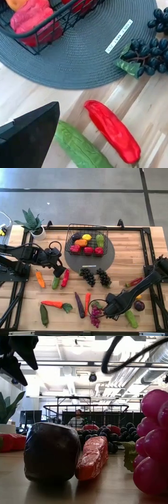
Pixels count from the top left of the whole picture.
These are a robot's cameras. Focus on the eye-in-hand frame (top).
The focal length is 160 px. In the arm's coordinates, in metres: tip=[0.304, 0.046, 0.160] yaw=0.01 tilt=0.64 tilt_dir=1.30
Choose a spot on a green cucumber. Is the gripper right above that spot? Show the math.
Green cucumber: at (80, 146)
Where the gripper would land: (92, 118)
Error right in the image ≈ -0.018 m
Error up in the image ≈ -0.042 m
Image right, in the arm's axes = (cos(yaw), sin(yaw)) = (cos(0.01), sin(0.01)) = (1.000, 0.010)
Image up, in the arm's axes = (-sin(yaw), cos(yaw)) = (-0.010, 1.000)
Move = error right * image right + error up * image up = -0.018 * (1.000, 0.010) + (-0.042) * (-0.010, 1.000) = (-0.018, -0.042) m
Target = tip + move = (0.304, 0.046) + (-0.018, -0.042) = (0.286, 0.004) m
Length of the move = sqrt((-0.018)^2 + (-0.042)^2) = 0.046 m
Lined up (within 0.02 m)? 0.046 >= 0.02, so no
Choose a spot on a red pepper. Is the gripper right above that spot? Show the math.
Red pepper: at (112, 129)
Where the gripper would land: (92, 118)
Error right in the image ≈ 0.031 m
Error up in the image ≈ -0.017 m
Image right, in the arm's axes = (cos(yaw), sin(yaw)) = (cos(0.01), sin(0.01)) = (1.000, 0.010)
Image up, in the arm's axes = (-sin(yaw), cos(yaw)) = (-0.010, 1.000)
Move = error right * image right + error up * image up = 0.031 * (1.000, 0.010) + (-0.017) * (-0.010, 1.000) = (0.031, -0.017) m
Target = tip + move = (0.304, 0.046) + (0.031, -0.017) = (0.335, 0.029) m
Length of the move = sqrt(0.031^2 + (-0.017)^2) = 0.035 m
Lined up (within 0.02 m)? 0.035 >= 0.02, so no
